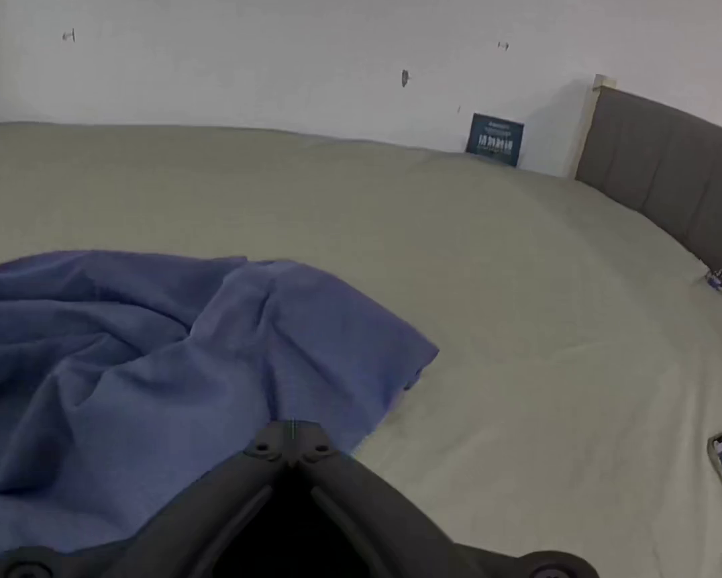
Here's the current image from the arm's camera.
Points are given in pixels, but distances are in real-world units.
point-to-point distance the spot at 351,200–the spot at 33,28 = 112.2 cm
deeper object, the spot at 12,229 vs the spot at 545,210 = the spot at 545,210
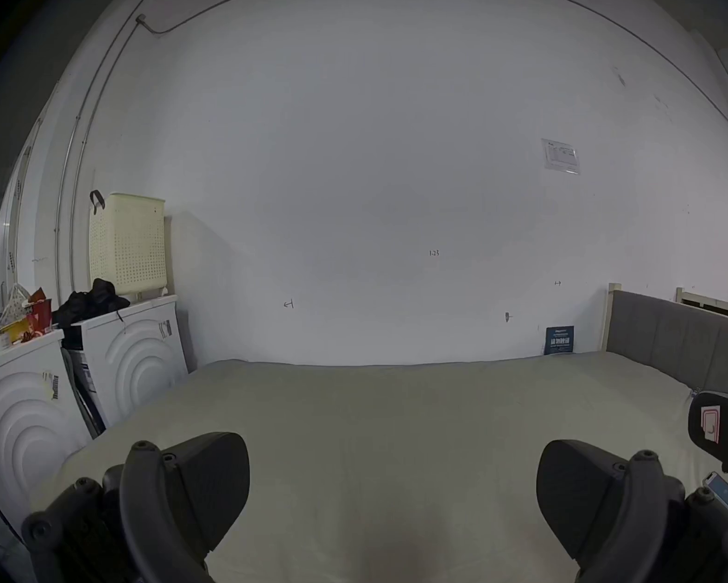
point-to-point distance the spot at 340,361–the spot at 559,329 = 104.6 cm
deeper object, the spot at 345,528 vs the spot at 406,407 = the spot at 406,407
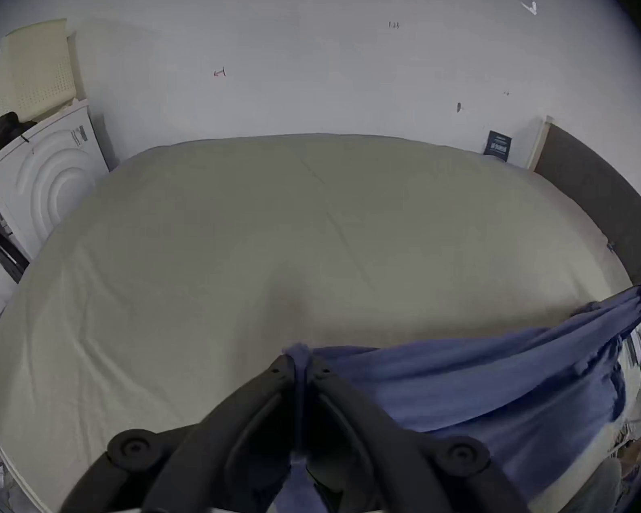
point-to-point distance the spot at 133,270–the spot at 490,176 = 101.3 cm
deeper object, the spot at 133,270 vs the spot at 300,438 = the spot at 133,270
